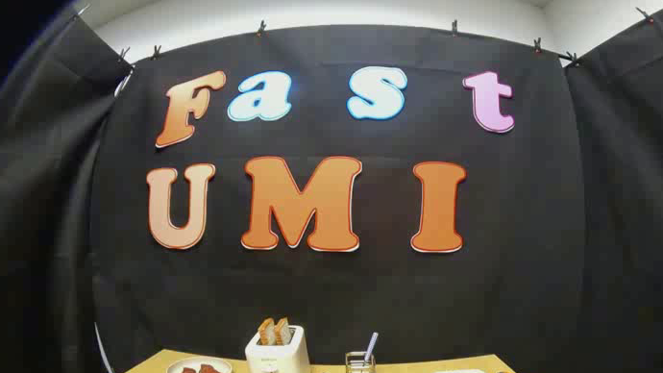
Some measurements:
Depth check: which is nearer the camera, the point at (289, 346) or the point at (230, 321)? Return JSON.
Answer:
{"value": "point at (289, 346)"}
Check: the point at (179, 343) nearer than 40 centimetres to camera? Return JSON.
Answer:
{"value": false}
Distance of the point at (494, 351) from the lens, in centimetres? Return JSON.
Answer:
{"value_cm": 73.9}
Estimate the camera's range to the point at (654, 255). I need it in centimetres. Return JSON.
Answer:
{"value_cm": 49.6}
The point at (479, 286) — depth, in centimetres? Return JSON.
Answer:
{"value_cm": 79.7}
